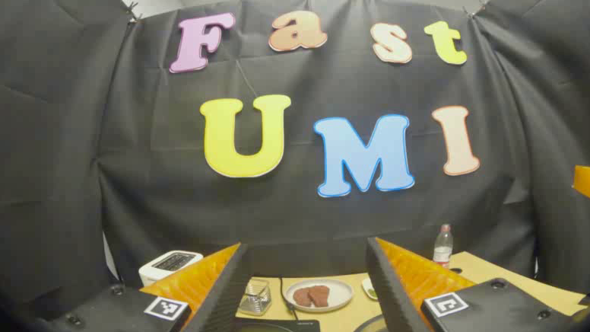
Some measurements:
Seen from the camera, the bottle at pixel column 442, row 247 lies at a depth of 659 mm.
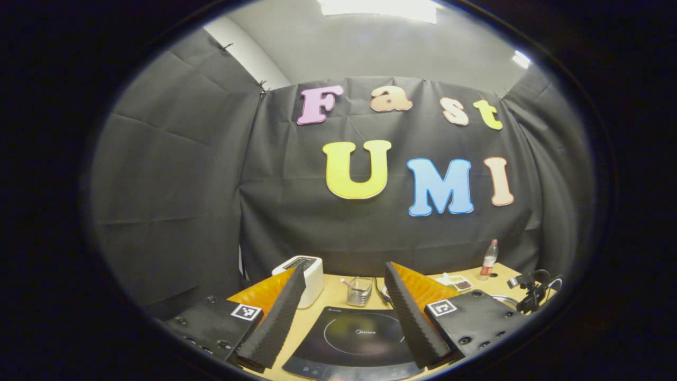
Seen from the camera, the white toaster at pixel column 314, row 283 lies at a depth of 562 mm.
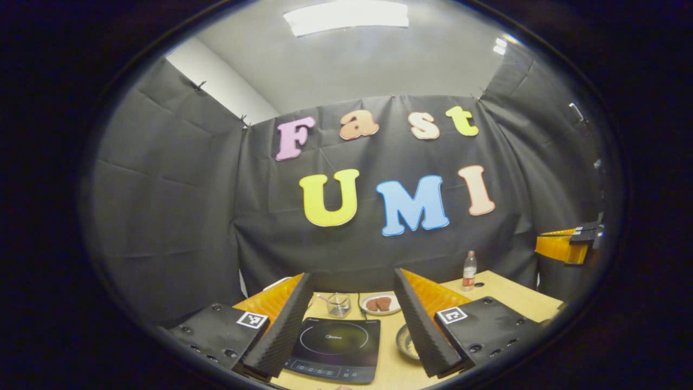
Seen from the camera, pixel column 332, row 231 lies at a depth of 951 mm.
